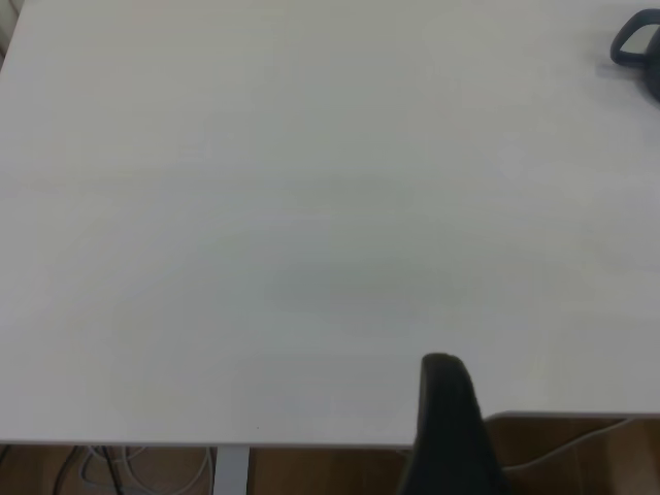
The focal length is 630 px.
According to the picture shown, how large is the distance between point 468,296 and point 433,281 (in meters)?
0.029

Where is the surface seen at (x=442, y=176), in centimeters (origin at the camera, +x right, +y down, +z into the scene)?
(9.1, -6.7, 54.1)

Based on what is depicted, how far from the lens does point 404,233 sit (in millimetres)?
518

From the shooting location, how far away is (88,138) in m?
0.564

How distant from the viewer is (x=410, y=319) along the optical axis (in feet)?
1.592

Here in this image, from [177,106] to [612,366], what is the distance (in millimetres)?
424

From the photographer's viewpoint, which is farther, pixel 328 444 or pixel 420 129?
pixel 420 129

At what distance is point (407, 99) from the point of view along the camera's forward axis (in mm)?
578

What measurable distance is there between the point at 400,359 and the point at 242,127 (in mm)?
253

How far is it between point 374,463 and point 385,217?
836 millimetres

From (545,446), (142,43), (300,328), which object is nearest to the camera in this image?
(300,328)

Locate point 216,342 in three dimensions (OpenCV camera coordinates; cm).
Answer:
(-9.2, 6.7, 48.0)

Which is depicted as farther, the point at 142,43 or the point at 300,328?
the point at 142,43

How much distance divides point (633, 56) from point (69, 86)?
1.679 feet

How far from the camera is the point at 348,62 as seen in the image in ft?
1.964

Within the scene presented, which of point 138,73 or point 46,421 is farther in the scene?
point 138,73

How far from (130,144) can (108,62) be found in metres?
0.100

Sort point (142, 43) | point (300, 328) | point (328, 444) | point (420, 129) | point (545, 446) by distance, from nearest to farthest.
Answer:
point (328, 444) → point (300, 328) → point (420, 129) → point (142, 43) → point (545, 446)

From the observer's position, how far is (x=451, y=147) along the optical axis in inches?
21.85

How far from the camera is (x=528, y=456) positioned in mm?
1263

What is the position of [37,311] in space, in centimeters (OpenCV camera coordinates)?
(-23.1, 4.4, 49.3)

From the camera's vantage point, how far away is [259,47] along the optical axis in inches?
23.93

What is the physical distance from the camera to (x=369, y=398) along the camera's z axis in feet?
1.508
